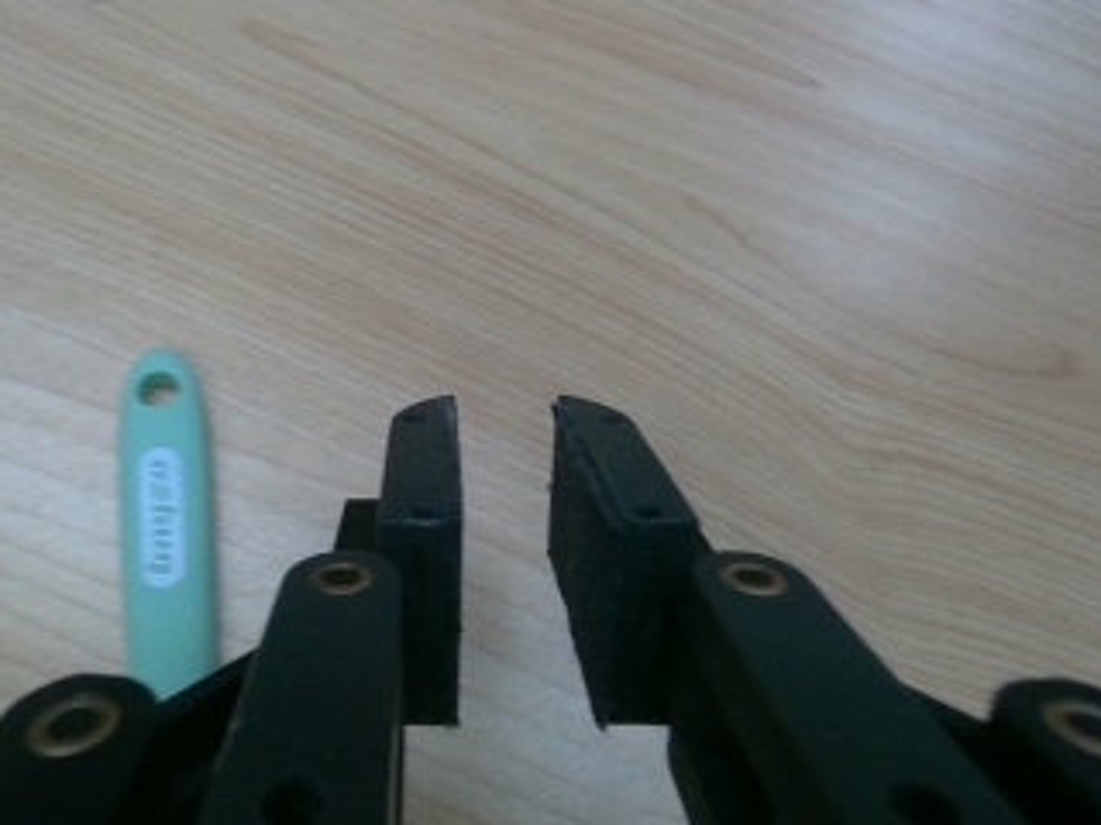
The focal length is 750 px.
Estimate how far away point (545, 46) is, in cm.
19.3
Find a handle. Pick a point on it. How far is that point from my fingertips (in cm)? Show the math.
Where the fingertips would meet: at (501, 455), depth ≈ 11.2 cm
Handle: at (166, 517), depth ≈ 12.5 cm
Ahead = object depth - fingertip depth = 12.5 - 11.2 = 1.3 cm
Right of the fingertips ≈ -5.5 cm
Down from the fingertips ≈ 1.1 cm
Straight-line distance = √(ahead² + right² + down²) = √(1.3² + (-5.5)² + 1.1²) = 5.8 cm
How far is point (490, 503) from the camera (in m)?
0.141
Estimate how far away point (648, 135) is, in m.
0.185
